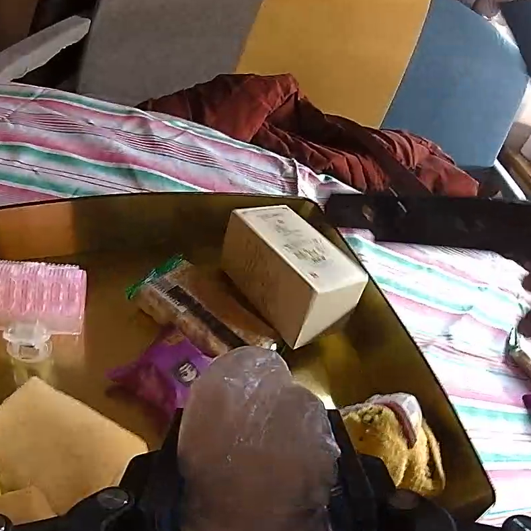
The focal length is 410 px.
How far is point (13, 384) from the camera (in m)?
0.212
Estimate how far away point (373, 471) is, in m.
0.093
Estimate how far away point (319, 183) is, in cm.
49.4
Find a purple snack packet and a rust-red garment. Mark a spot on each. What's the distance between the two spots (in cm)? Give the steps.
Purple snack packet: pixel (162, 376), depth ≈ 21.8 cm
Rust-red garment: pixel (267, 111), depth ≈ 56.8 cm
Difference in the image plane ≈ 33.9 cm
Depth difference = 56.8 - 21.8 = 35.0 cm
Straight-line distance = √(difference in the image plane² + depth difference²) = √(33.9² + 35.0²) = 48.7 cm
